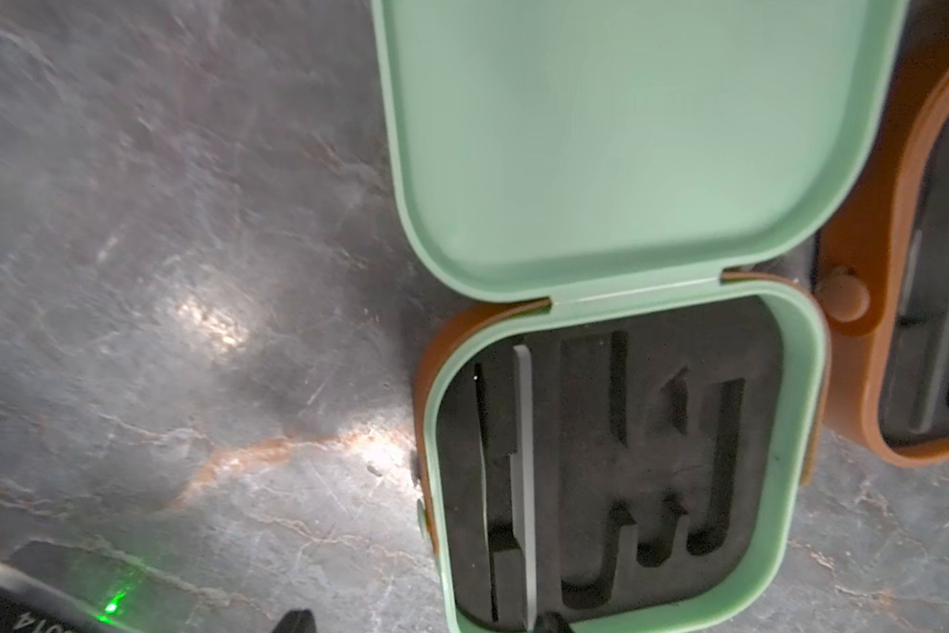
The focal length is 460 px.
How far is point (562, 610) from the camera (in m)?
0.149
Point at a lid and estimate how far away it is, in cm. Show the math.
Position in the image: (625, 129)
Edges: (391, 141), (870, 141)
Span in pixels = 870 - 391 = 479 px
True span: about 10.1 cm
Distance = focal length * true span / span in pixels = 460 * 10.1 / 479 = 9.7 cm
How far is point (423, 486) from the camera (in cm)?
13.0
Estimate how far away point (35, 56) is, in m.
0.093
